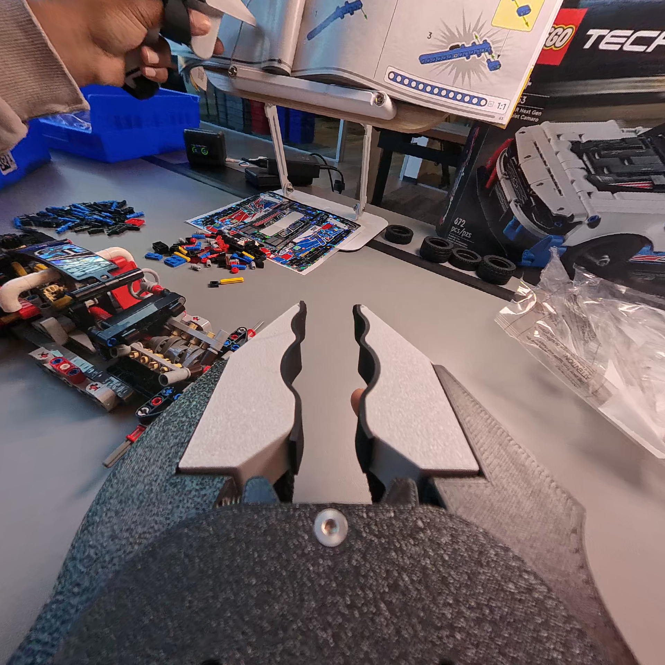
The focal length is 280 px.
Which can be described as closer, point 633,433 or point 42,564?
point 42,564

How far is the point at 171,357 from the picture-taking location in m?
0.177

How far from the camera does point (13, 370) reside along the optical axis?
0.628ft

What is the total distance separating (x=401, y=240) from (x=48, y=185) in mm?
544

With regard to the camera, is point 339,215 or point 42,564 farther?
point 339,215

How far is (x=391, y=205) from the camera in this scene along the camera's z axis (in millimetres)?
2751

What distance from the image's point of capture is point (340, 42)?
0.932ft

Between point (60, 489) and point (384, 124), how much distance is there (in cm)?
41.2

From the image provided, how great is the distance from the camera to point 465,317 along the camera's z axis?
0.306 m

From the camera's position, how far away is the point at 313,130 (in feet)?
15.008

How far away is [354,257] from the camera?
0.379 m

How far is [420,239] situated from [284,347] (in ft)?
1.377

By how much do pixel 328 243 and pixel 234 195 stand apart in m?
0.232

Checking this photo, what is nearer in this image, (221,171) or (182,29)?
(182,29)

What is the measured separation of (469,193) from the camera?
1.286 feet

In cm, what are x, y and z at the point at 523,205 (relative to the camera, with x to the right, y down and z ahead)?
(24.2, -16.0, 35.3)

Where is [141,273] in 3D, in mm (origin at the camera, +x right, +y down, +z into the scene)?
(-128, -40, 186)
